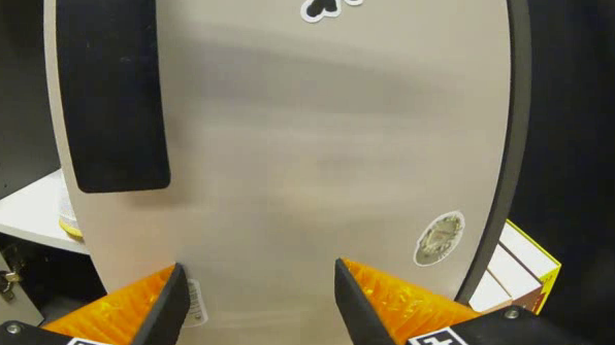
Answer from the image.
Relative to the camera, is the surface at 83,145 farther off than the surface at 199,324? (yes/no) No
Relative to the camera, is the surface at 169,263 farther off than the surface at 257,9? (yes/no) Yes
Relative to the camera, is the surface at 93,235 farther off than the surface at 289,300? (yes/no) No
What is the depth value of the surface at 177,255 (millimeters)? Estimated at 144 mm.
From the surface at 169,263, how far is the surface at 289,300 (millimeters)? approx 70 mm
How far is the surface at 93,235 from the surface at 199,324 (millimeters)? Estimated: 87 mm.
